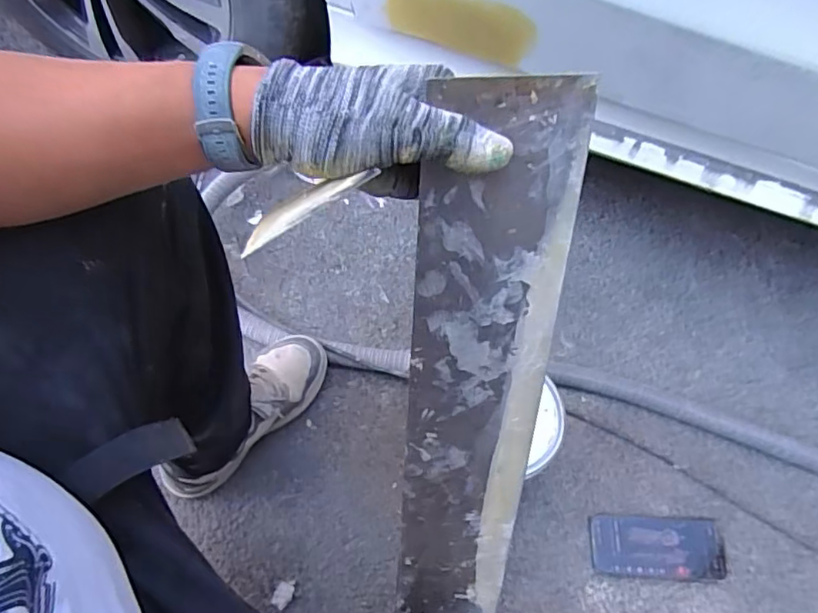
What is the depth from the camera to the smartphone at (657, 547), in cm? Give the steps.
Edge pixels: (590, 545), (725, 551)
Physical span across the line of sight ≈ 17.3 cm
Span in the image = √((725 − 590)² + (551 − 545)²) = 135 px
Focal length ≈ 590 px
Distance = focal length × physical span / span in the image = 590 × 17.3 / 135 = 75.6 cm
